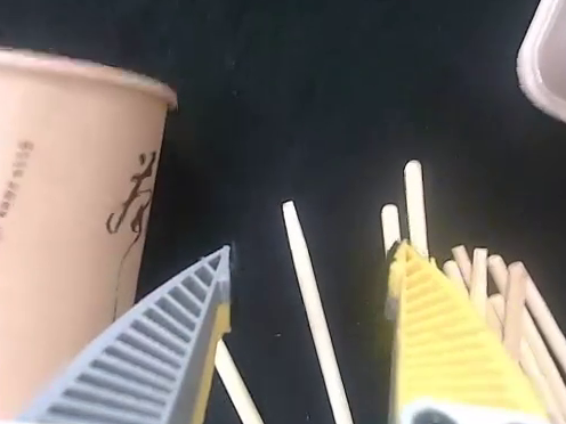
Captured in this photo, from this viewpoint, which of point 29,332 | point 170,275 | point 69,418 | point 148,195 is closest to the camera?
point 69,418

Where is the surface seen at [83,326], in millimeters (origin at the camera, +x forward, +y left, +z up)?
(138, 52, -30)

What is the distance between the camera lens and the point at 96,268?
13.9 cm

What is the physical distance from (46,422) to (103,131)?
7.5 cm

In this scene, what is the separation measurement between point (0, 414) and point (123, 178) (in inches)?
2.49

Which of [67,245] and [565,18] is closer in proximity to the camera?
[67,245]

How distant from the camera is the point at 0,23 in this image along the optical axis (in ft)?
0.617

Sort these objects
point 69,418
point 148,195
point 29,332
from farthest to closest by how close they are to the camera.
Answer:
point 148,195
point 29,332
point 69,418

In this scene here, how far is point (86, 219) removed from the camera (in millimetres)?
134

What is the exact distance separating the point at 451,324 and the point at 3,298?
0.334 ft

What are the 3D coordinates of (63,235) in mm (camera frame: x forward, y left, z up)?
(131, 55, -6)

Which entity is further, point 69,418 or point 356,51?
point 356,51

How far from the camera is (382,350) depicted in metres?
0.190

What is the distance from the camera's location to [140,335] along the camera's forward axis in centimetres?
9.9

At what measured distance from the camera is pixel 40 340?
13.0 centimetres

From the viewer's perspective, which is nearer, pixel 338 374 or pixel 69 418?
pixel 69 418

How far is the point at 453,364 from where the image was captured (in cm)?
9.2

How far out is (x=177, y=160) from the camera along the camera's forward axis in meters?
0.189

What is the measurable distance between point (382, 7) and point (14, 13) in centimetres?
13.8

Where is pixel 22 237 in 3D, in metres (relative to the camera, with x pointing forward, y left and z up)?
(0.126, 0.062, -0.006)

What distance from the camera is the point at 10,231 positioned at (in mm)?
125

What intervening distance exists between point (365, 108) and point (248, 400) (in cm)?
11.4
